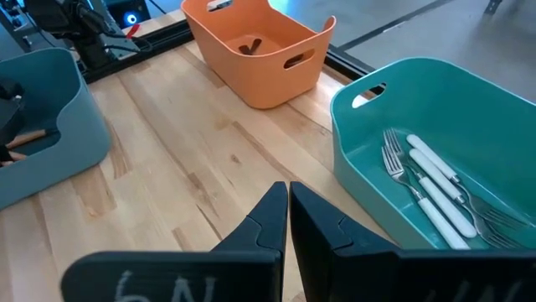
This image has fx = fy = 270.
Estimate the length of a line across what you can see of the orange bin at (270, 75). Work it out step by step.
Physical span: about 23.8 cm
Edges: (195, 37), (321, 69)
Span in pixels = sqrt((321 - 195)^2 + (69 - 37)^2) = 130 px
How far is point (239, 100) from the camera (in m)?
0.50
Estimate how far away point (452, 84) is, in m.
0.34
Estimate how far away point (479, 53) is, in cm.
198.5
